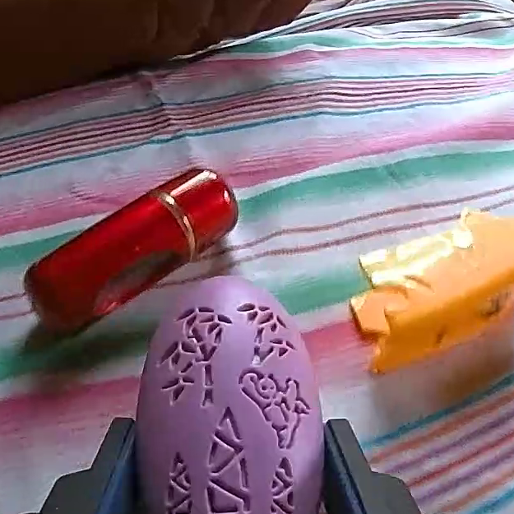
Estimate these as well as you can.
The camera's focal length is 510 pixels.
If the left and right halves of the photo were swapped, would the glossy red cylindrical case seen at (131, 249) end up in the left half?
No.
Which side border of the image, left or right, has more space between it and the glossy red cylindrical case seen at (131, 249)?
Right.
